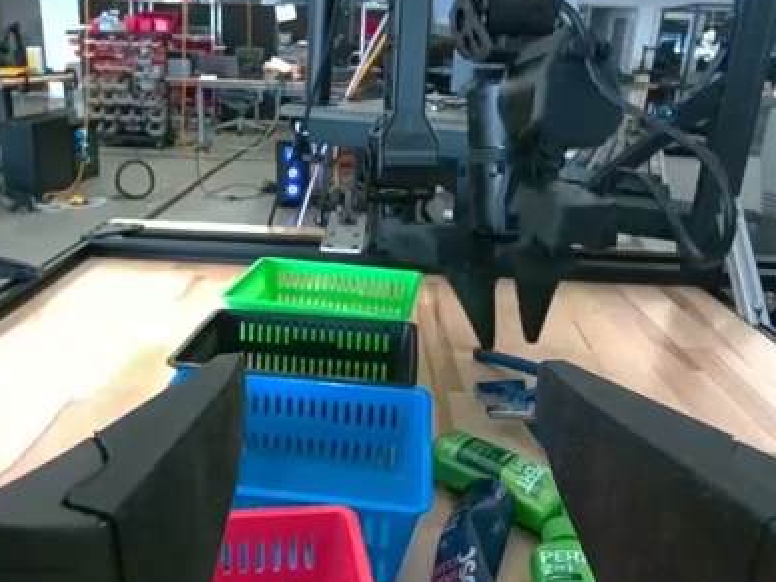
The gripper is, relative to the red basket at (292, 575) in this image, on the right.
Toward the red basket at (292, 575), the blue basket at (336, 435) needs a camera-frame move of 21 millimeters to the left, 28 millimeters down and 152 millimeters back.
